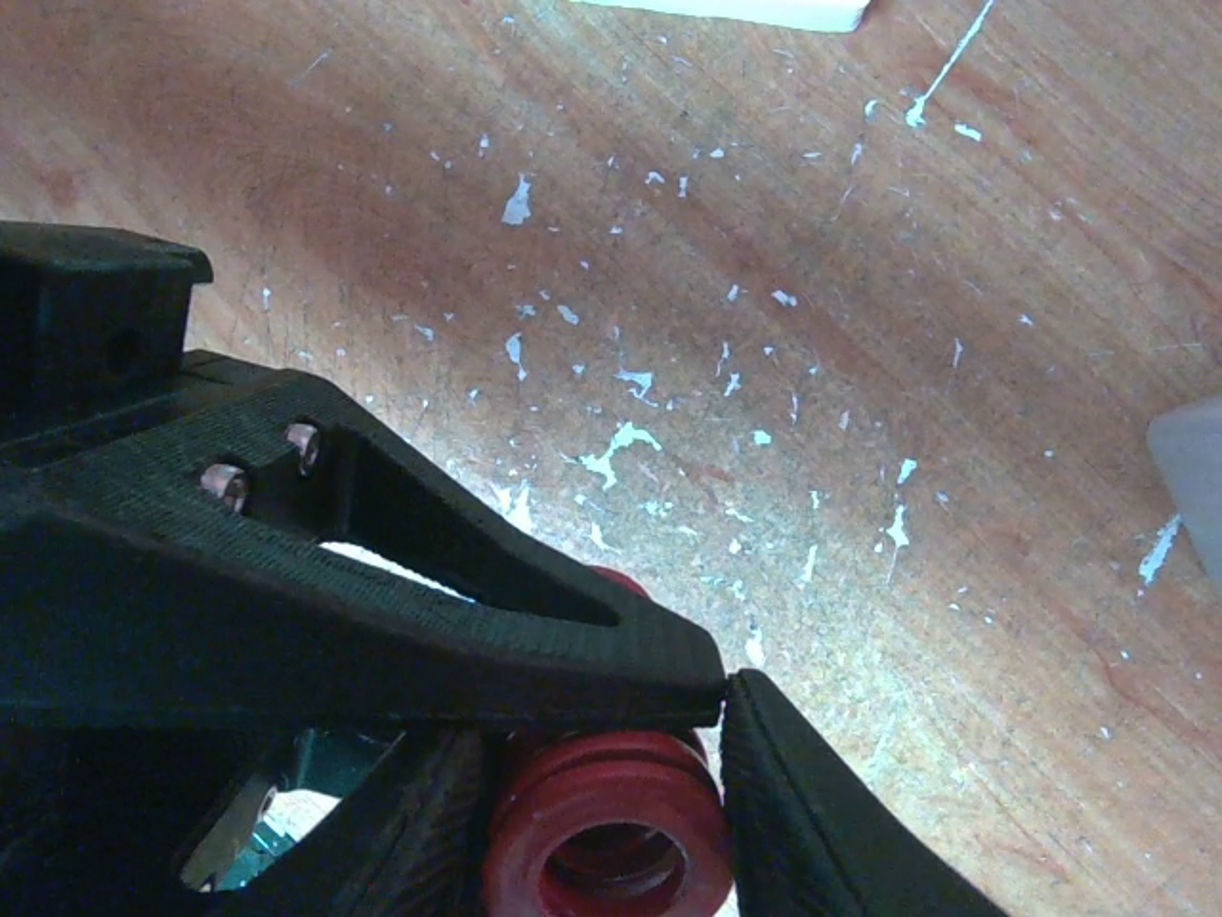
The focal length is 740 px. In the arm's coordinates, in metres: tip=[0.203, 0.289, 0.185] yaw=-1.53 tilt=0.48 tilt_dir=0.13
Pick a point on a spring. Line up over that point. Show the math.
Spring: pixel (608, 841)
Going straight down, the gripper lands at: (611, 710)
Gap right in the picture ≈ -0.001 m
Gap up in the picture ≈ -0.015 m
Picture right, in the arm's axes = (cos(yaw), sin(yaw)) = (cos(-1.53), sin(-1.53)) = (0.041, -0.999)
Picture up, in the arm's axes = (-sin(yaw), cos(yaw)) = (0.999, 0.041)
Move = gap right × picture right + gap up × picture up = -0.001 × (0.041, -0.999) + (-0.015) × (0.999, 0.041) = (-0.015, 0.000) m
Target = tip + move = (0.203, 0.289) + (-0.015, 0.000) = (0.188, 0.289) m
Length of the move = √((-0.015)² + 0.000²) = 0.015 m
Lined up before moving (within 0.02 m)? 0.015 < 0.02, so yes
